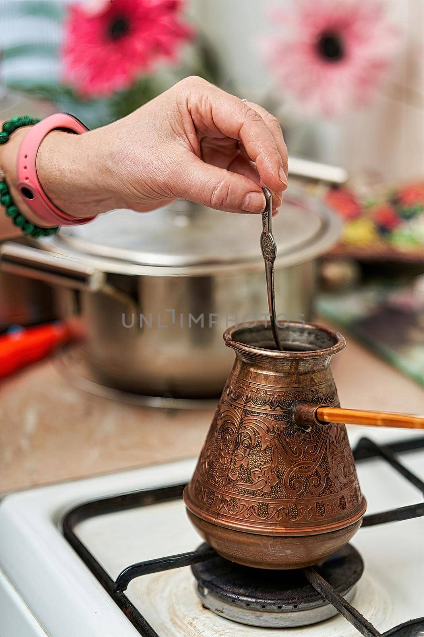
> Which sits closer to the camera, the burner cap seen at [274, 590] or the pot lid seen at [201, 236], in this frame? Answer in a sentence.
It looks like the burner cap is nearer.
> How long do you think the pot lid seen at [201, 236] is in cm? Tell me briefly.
20.5 centimeters or so.
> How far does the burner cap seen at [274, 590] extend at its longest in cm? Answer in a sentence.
It measures roughly 7.9 centimeters.
